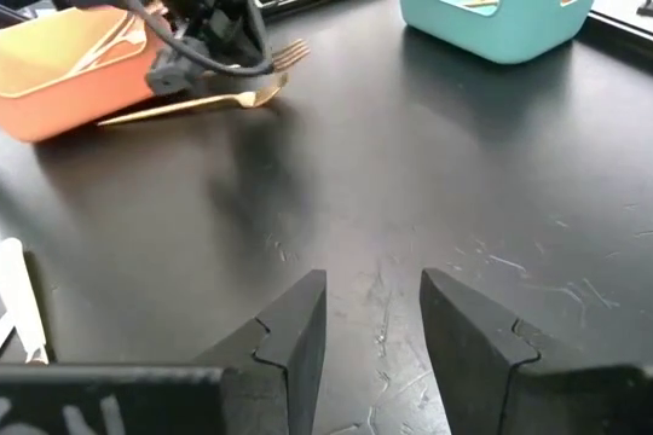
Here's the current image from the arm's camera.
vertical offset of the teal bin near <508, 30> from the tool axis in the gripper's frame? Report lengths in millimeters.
Up 93mm.
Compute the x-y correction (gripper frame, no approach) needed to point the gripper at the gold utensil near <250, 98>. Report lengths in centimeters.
Left 10.1cm and up 3.0cm.
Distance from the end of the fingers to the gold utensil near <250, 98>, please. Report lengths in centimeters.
Roughly 35.2cm.
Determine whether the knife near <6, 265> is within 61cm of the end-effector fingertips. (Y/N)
Y.
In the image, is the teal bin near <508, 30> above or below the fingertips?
Above.
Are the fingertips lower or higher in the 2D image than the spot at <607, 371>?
Higher.
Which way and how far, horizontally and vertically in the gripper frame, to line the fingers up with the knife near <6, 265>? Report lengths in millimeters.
Left 256mm and down 77mm.
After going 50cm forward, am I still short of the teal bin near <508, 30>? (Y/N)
N.
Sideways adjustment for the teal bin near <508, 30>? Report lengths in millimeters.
Right 152mm.
